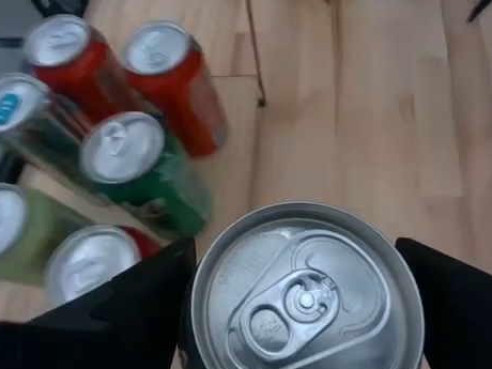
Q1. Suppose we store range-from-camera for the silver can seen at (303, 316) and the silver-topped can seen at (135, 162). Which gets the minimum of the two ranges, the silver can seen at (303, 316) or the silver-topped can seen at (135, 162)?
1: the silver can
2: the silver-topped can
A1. 1: the silver can

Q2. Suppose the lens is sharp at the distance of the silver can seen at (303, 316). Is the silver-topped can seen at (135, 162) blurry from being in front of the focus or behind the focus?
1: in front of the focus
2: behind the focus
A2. 2: behind the focus

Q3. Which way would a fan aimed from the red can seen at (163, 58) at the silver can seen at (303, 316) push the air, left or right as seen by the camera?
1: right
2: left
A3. 1: right

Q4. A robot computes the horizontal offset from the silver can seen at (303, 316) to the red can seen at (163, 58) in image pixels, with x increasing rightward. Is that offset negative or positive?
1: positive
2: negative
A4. 2: negative

